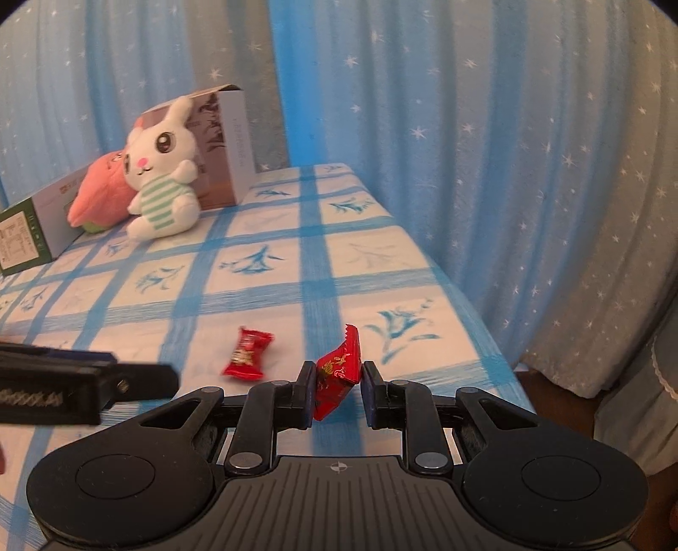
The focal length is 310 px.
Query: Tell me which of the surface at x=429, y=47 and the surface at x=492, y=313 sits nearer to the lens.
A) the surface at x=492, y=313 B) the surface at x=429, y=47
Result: B) the surface at x=429, y=47
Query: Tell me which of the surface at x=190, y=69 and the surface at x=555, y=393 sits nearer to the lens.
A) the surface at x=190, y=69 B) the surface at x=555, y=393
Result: A) the surface at x=190, y=69
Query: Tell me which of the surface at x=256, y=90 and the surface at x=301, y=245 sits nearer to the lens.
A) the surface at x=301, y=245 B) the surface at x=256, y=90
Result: A) the surface at x=301, y=245
